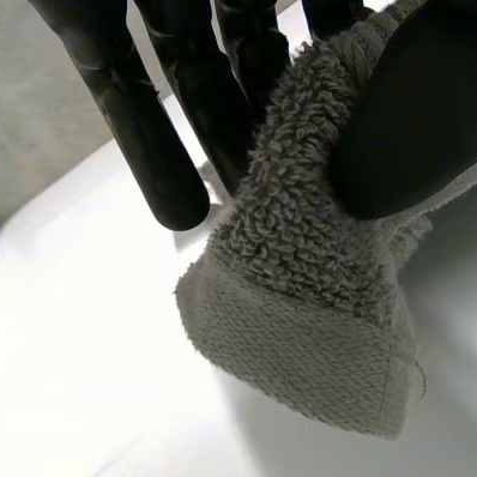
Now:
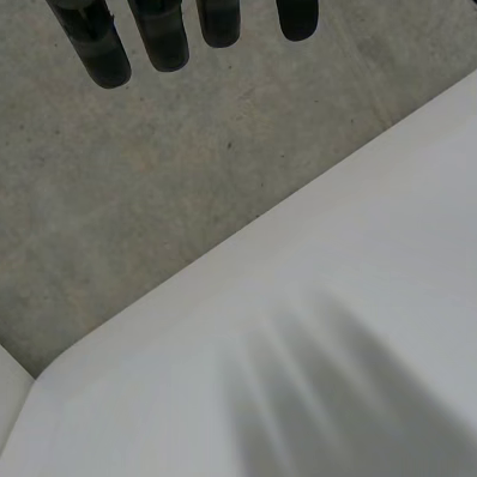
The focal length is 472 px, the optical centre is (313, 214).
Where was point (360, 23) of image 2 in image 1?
out of view
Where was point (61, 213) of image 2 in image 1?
out of view
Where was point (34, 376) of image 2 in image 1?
out of view
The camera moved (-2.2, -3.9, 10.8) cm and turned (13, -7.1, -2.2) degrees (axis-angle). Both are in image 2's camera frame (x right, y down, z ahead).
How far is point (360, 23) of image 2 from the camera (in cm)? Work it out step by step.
Match in image 1: out of view, so can't triangulate
Estimated depth: about 63.4 cm
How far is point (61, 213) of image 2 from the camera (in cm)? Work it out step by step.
Match in image 1: out of view, so can't triangulate
Estimated depth: about 55.6 cm
